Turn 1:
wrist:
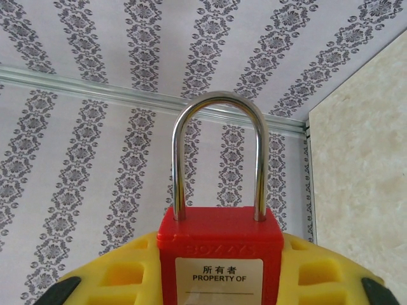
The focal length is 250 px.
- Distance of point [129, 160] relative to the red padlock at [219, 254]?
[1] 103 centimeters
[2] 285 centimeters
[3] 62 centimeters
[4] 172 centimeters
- 3
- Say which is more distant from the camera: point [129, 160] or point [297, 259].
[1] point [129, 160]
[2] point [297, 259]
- 1
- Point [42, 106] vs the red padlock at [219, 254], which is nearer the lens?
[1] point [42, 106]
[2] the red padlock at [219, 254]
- 2
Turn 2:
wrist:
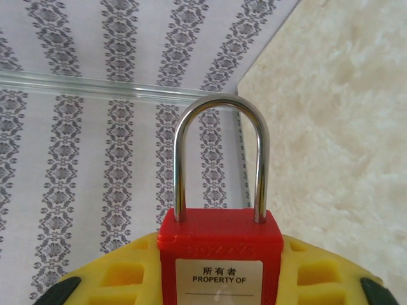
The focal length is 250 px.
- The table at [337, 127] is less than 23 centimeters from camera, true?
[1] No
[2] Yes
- 1
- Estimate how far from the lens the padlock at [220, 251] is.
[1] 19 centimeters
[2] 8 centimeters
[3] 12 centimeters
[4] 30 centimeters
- 2
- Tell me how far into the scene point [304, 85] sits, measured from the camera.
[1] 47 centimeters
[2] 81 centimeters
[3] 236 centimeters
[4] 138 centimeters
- 1
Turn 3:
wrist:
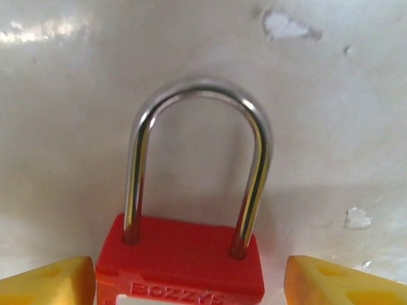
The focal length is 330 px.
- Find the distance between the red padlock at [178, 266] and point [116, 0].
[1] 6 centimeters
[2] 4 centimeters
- 1
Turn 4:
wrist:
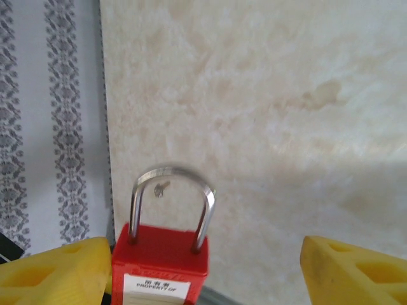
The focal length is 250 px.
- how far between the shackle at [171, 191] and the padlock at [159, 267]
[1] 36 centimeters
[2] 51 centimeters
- 1
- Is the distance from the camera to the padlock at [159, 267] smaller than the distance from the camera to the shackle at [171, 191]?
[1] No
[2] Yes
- 2
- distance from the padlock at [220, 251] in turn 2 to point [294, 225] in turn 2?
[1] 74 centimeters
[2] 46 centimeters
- 2
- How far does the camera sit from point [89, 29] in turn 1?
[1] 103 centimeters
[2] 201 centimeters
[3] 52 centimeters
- 3
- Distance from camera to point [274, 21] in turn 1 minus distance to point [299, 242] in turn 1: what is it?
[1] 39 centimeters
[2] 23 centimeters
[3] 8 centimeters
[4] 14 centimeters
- 1
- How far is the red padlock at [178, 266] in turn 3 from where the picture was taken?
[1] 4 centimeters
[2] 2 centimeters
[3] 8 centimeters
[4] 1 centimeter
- 3
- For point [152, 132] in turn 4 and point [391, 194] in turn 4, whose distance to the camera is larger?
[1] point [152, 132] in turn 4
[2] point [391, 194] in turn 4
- 1
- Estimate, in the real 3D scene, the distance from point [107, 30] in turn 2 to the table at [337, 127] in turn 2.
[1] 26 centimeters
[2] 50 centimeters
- 2
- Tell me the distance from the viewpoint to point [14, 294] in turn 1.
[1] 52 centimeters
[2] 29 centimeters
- 1
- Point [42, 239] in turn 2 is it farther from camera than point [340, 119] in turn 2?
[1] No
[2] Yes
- 2
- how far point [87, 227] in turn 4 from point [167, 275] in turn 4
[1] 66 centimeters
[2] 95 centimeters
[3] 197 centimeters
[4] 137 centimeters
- 1
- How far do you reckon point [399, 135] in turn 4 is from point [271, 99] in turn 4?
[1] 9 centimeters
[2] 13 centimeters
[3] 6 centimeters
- 2
